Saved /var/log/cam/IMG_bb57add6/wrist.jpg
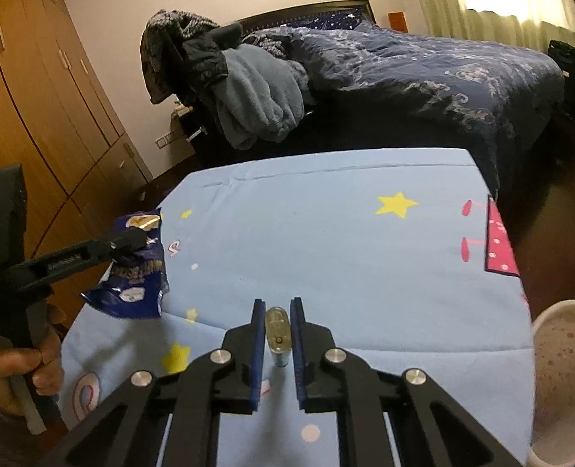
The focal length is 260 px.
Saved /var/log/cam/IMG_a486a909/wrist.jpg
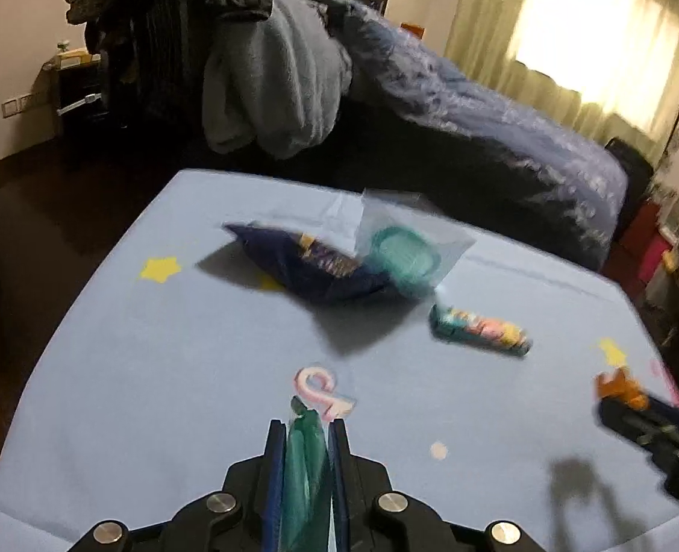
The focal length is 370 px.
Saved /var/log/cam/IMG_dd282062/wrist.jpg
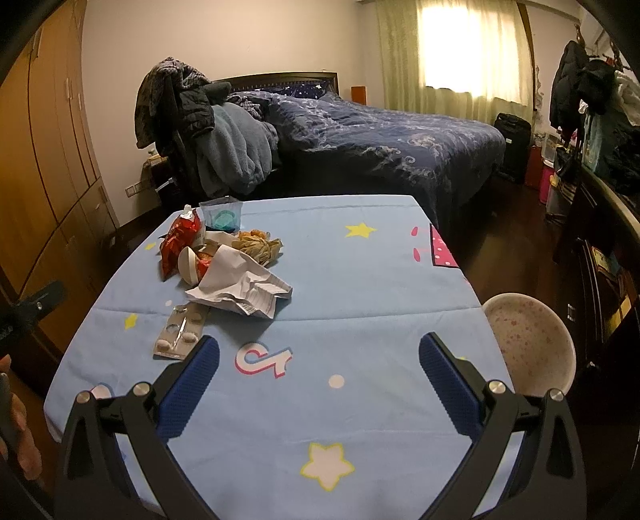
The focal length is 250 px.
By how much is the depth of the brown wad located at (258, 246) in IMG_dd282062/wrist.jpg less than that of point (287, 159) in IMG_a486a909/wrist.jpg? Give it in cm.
42.7

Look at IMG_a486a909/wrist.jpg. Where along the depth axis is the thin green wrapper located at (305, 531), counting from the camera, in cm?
7.3

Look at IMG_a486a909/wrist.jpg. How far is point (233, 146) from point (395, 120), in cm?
34.1

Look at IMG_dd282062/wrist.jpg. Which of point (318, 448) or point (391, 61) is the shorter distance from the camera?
point (318, 448)

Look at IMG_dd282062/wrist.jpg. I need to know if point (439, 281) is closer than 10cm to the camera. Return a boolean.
false

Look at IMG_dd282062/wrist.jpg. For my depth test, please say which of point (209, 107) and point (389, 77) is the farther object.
point (389, 77)

